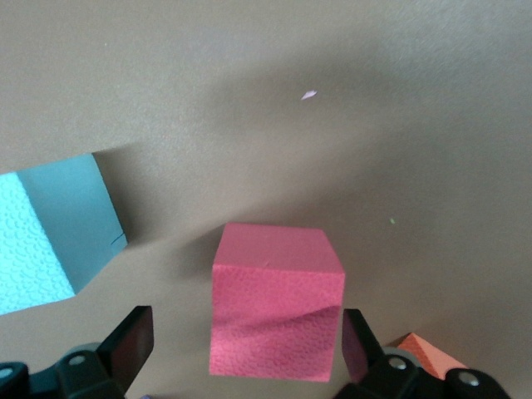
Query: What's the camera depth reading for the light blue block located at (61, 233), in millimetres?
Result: about 144 mm
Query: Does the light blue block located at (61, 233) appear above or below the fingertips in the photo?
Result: above
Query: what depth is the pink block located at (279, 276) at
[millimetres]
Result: about 144 mm
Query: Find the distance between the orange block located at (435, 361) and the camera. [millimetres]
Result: about 201 mm
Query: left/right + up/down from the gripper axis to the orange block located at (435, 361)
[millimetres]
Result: right: 115 mm, down: 40 mm
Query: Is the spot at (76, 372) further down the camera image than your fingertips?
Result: yes
